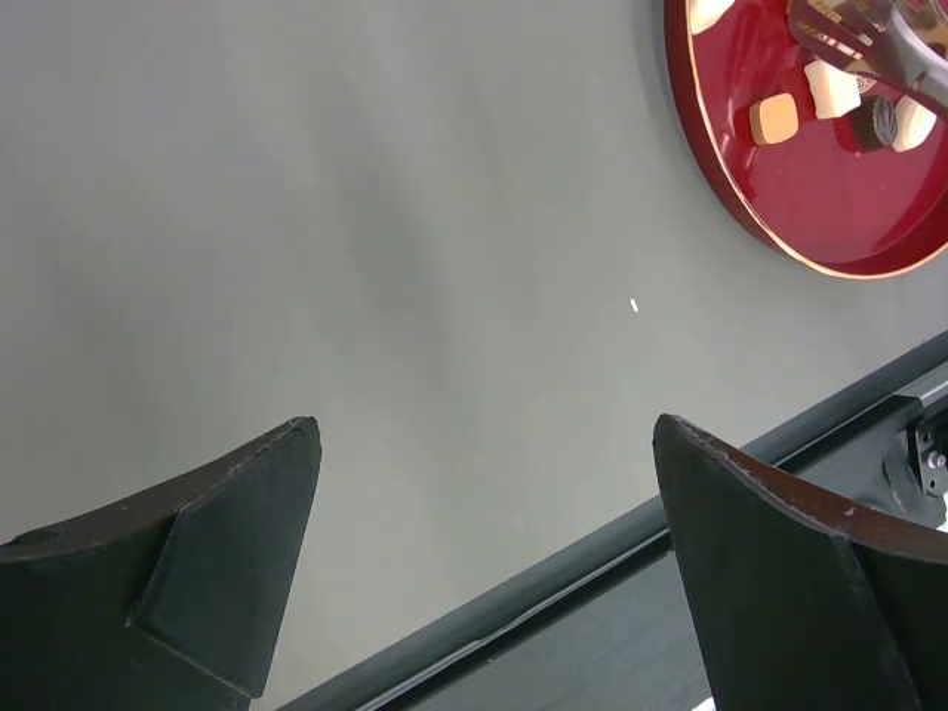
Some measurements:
Is it false that the plate at (830,237) sits right of the photo's centre?
no
I want to add a text label beside the dark rail at (593,563) on its side facing the gripper. Should it go to the right or left of the dark rail at (593,563)?
left
